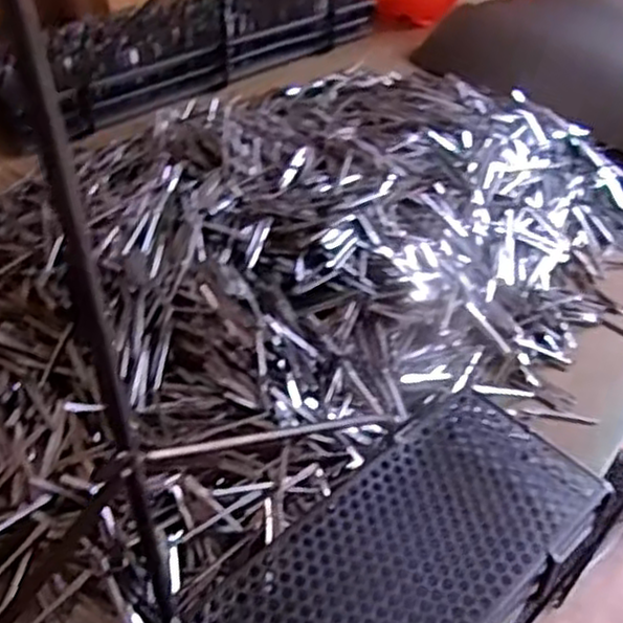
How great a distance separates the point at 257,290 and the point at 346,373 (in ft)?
0.36

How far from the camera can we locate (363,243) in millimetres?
719

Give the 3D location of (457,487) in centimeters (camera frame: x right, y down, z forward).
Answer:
(10.8, 13.1, 55.9)

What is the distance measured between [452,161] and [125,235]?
38.7 centimetres

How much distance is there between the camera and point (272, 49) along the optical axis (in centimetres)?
114.1

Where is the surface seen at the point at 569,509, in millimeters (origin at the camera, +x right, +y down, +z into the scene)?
(190, 146, 548)

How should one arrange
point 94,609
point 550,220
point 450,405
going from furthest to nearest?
point 550,220 > point 450,405 > point 94,609

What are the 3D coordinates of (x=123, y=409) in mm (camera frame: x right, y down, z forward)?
(-87, 46, 361)

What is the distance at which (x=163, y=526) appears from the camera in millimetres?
561

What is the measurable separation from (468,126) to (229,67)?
1.205 feet

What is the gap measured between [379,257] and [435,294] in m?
0.07

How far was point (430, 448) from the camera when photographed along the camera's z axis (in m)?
0.58

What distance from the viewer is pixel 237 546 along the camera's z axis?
1.844ft

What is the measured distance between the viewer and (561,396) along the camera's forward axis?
708mm

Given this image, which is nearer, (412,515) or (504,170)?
(412,515)

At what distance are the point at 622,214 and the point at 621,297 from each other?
153 mm

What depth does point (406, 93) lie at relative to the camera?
3.152ft

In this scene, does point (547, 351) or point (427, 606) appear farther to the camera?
point (547, 351)

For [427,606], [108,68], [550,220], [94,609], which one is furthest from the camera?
[108,68]

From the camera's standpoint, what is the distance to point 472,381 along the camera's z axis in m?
0.70

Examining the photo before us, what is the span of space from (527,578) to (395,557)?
91mm

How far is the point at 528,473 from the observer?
1.865 ft
